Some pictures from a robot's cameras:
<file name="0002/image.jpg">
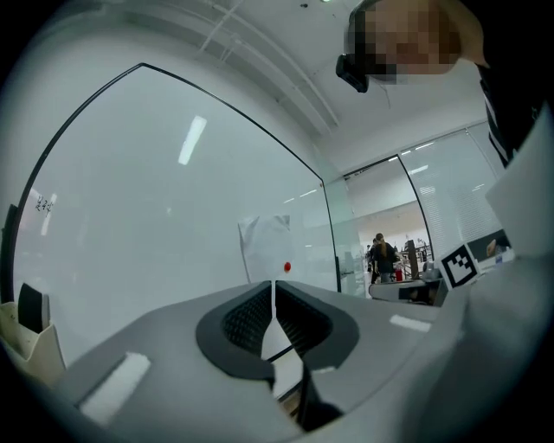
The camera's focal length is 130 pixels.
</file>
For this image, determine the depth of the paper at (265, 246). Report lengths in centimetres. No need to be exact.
approx. 38 cm
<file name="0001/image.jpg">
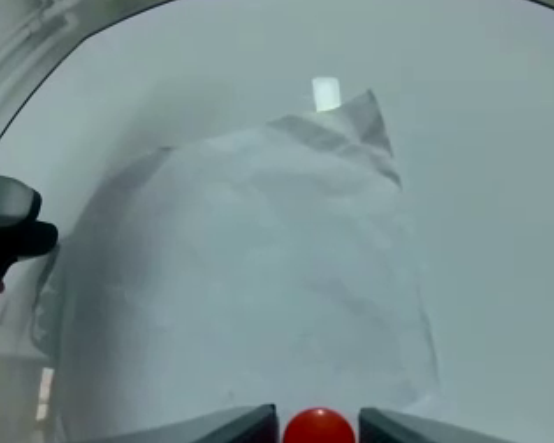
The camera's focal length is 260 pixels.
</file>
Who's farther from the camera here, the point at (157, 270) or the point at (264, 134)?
the point at (264, 134)
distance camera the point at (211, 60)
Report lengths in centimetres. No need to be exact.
approx. 27 cm
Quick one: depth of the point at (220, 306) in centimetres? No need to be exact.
approx. 13 cm
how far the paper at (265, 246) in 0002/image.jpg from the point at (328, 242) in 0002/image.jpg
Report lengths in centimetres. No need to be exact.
approx. 50 cm
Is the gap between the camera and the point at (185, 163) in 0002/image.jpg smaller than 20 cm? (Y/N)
N
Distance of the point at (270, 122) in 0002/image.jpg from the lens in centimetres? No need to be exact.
approx. 126 cm
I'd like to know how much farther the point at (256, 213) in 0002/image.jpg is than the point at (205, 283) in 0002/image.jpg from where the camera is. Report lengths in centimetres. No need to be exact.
approx. 15 cm
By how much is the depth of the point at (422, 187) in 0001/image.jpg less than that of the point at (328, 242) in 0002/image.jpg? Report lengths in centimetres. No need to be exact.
60 cm
